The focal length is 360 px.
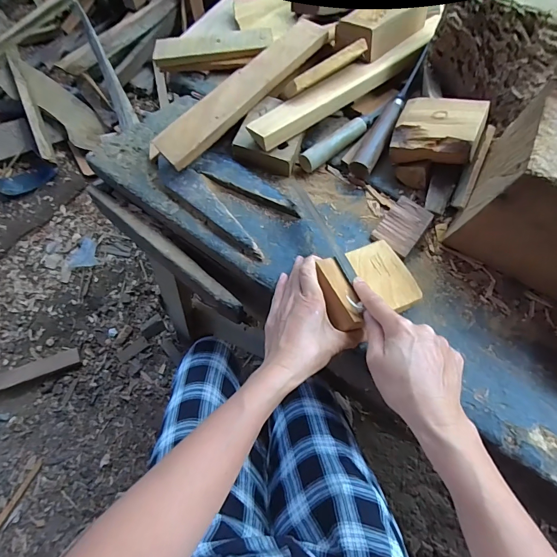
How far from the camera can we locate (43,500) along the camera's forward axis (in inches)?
37.21

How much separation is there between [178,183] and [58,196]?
97.9cm

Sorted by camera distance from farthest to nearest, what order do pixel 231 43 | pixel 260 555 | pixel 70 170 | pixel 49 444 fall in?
pixel 70 170, pixel 49 444, pixel 231 43, pixel 260 555

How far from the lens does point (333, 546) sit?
0.40 metres

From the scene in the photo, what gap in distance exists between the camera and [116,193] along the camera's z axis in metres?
0.58

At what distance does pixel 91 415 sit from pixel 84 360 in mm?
162

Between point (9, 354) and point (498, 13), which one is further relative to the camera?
point (9, 354)

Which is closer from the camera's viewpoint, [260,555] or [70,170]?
[260,555]

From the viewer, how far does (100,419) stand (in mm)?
1025

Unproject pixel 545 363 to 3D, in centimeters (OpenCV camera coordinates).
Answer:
(31.2, 9.9, 42.5)

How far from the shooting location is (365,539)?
391 millimetres

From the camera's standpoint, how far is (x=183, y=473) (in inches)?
10.81

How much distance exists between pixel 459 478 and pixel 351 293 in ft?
0.64

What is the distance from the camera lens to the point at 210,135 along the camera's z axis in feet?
1.68

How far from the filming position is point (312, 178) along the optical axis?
540mm

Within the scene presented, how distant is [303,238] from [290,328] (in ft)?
0.54

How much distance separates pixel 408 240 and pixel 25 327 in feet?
3.75

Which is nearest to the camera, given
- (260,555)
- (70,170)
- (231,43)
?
(260,555)

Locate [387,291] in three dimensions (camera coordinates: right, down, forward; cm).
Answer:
(12.8, 1.5, 42.8)

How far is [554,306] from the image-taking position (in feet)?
1.46

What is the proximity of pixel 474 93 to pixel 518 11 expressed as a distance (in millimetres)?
95

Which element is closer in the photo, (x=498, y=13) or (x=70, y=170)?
(x=498, y=13)

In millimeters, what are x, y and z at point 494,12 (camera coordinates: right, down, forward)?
(269, -331, 453)
